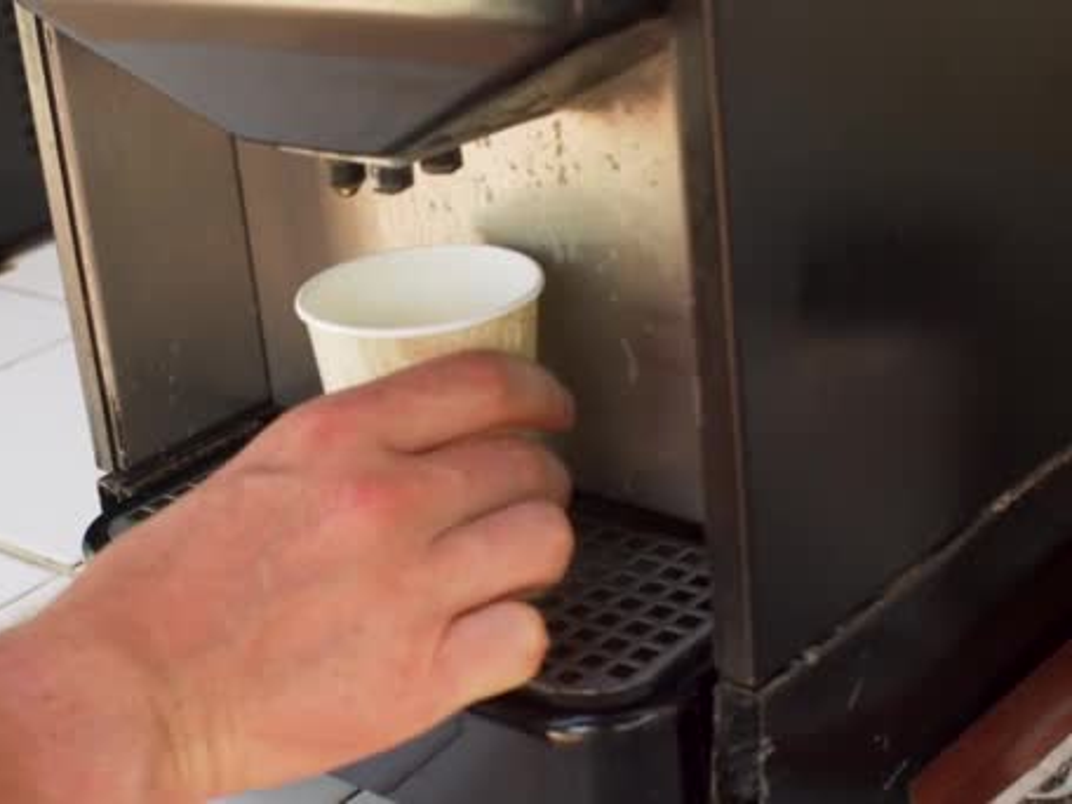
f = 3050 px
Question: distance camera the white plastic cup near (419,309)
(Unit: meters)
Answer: 1.051 m

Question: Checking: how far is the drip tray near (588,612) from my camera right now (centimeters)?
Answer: 100.6 cm

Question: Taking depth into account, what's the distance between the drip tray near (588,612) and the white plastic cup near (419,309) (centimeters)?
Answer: 12.4 cm

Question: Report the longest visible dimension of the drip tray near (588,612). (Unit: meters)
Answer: 0.204 m

